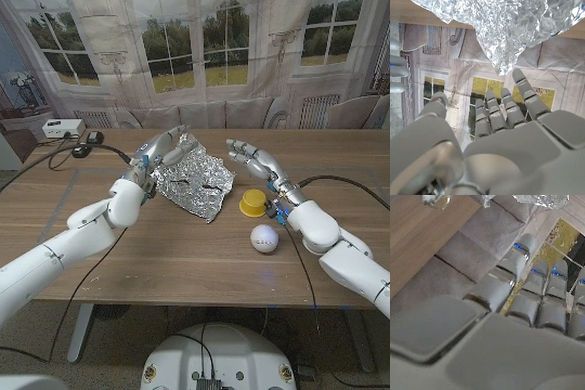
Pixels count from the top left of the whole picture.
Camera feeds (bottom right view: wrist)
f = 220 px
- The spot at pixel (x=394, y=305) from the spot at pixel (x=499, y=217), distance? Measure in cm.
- 28.7 cm.
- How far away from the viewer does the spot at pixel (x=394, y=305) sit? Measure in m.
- 0.559 m.
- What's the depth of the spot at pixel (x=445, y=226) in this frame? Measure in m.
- 0.501 m.
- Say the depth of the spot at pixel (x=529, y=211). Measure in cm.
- 58.0 cm.
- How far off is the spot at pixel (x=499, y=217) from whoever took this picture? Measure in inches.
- 22.9 in.
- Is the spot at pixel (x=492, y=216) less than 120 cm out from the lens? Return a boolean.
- True
